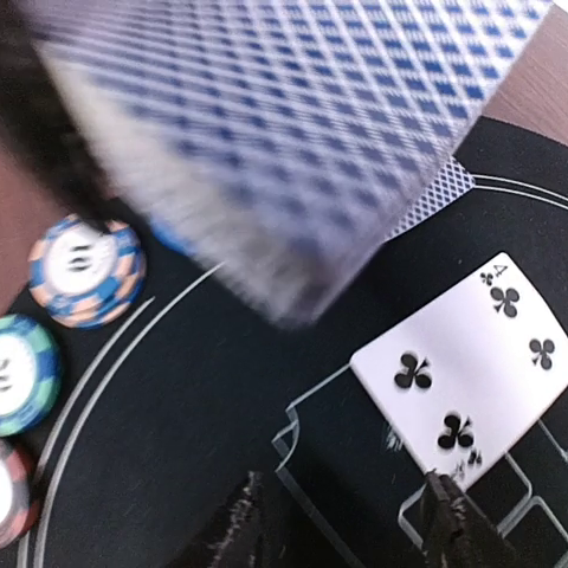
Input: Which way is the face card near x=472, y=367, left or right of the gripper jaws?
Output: Right
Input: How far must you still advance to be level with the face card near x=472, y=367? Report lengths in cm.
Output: 5.4 cm
